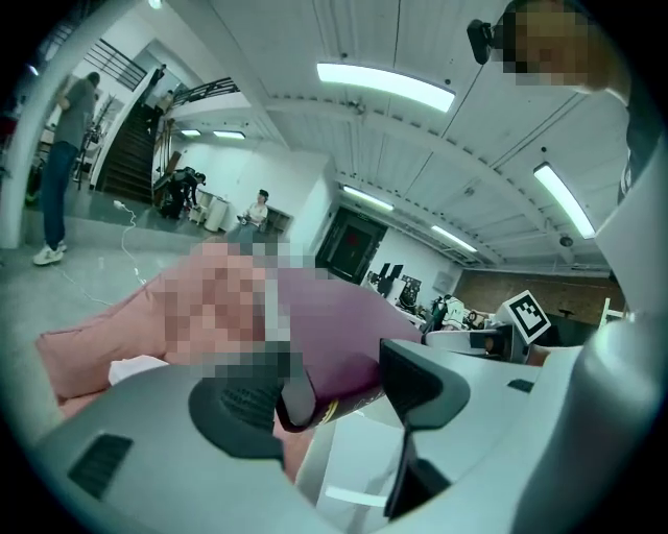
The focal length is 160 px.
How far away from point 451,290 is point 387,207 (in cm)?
387.5

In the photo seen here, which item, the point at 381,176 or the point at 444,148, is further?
the point at 381,176

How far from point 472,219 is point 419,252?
2.287 metres

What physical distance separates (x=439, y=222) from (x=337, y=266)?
3455 mm

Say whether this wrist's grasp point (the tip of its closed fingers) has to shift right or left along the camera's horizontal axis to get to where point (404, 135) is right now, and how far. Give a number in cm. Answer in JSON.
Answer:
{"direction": "right", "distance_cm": 92.8}

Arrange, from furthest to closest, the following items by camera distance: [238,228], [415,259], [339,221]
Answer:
[339,221], [415,259], [238,228]

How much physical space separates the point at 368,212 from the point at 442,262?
304.2 centimetres

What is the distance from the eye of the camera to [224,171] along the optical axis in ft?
11.017

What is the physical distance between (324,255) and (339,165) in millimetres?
3015

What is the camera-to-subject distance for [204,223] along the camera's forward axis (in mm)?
3071

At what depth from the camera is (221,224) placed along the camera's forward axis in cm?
329.1

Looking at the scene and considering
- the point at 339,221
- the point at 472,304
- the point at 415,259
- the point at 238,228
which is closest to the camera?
the point at 238,228

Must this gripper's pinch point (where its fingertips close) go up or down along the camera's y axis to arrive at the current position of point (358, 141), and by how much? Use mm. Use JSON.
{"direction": "up", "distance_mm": 2188}

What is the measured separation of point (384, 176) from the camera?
309.7 cm

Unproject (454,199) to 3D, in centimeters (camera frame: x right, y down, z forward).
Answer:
(239.3, -124.3, 252.0)

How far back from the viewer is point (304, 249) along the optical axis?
437.5 centimetres

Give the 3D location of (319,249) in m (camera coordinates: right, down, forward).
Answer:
(-0.426, -0.481, 5.606)

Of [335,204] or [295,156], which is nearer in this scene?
[295,156]

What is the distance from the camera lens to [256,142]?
3304 millimetres

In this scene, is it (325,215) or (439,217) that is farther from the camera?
(325,215)

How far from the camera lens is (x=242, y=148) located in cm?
333.8

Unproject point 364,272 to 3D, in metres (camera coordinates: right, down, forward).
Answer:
(1.136, 0.329, 5.394)

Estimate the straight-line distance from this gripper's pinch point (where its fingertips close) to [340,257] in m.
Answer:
5.445

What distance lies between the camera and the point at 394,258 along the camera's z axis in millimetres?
5044

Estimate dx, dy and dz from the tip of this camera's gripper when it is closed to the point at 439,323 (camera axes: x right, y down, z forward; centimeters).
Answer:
(147.8, 78.3, 174.8)

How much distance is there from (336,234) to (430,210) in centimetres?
311.8

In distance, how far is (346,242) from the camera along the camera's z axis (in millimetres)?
5509
